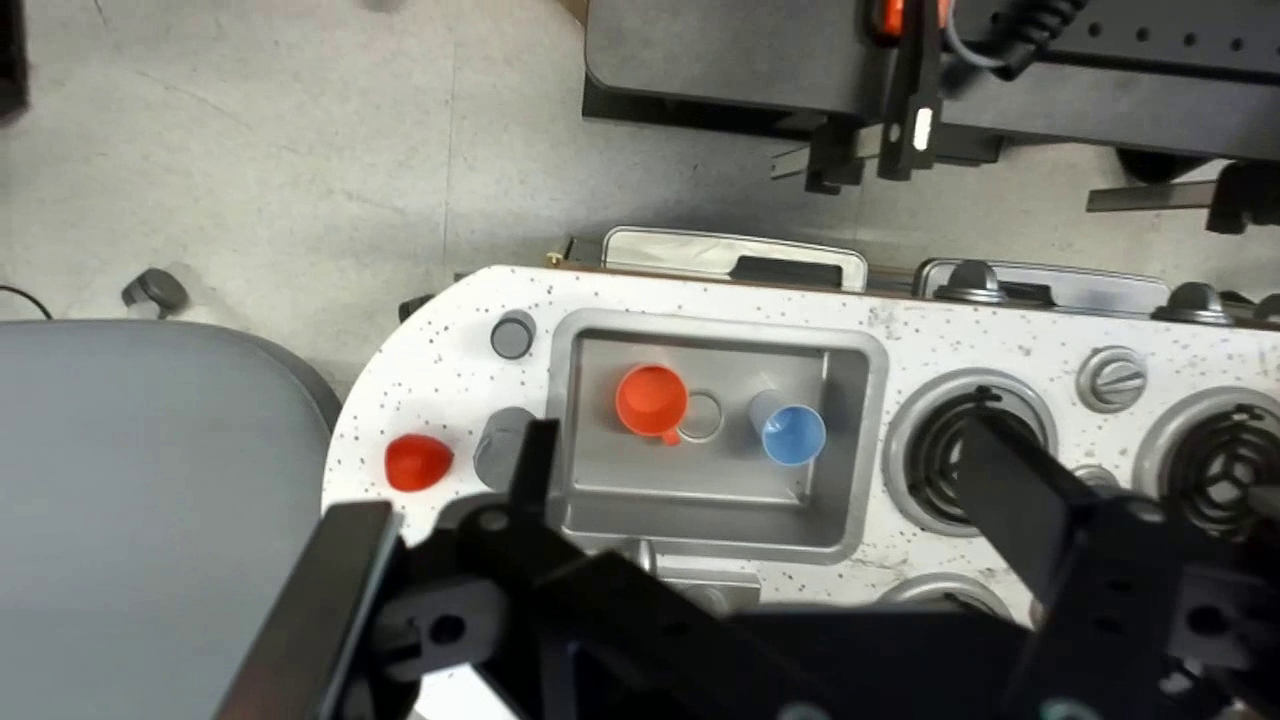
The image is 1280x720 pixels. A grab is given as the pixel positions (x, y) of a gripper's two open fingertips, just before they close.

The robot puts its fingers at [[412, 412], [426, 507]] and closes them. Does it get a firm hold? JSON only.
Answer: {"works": true}

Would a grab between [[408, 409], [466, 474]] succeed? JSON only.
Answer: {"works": false, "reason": "slips"}

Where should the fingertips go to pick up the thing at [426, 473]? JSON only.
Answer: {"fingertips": [[387, 427], [447, 491]]}

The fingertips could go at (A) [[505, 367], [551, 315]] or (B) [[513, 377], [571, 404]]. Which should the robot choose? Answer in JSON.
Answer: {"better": "A", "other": "misses"}

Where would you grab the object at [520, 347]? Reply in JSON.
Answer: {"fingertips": [[501, 303], [535, 366]]}

